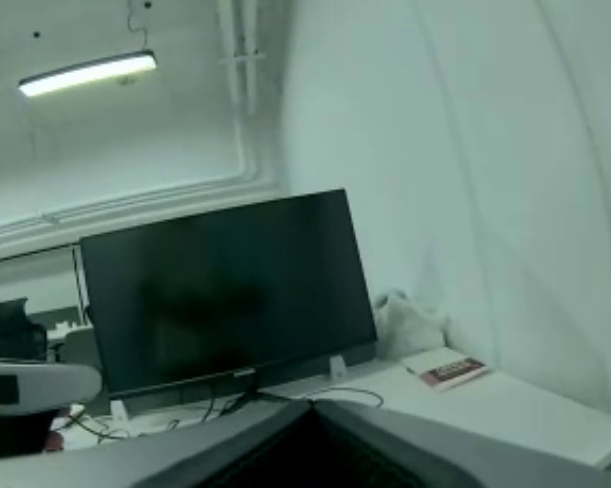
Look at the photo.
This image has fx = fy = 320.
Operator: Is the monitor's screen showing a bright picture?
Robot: No, it is dark.
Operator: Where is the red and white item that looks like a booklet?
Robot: It is lying on the white desk, to the right of the monitor.
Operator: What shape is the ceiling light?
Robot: Long and narrow, like a bar
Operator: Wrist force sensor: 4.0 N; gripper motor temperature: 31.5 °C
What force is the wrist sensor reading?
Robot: 4.0 N
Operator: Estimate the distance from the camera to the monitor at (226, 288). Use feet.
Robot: about 2.1 feet
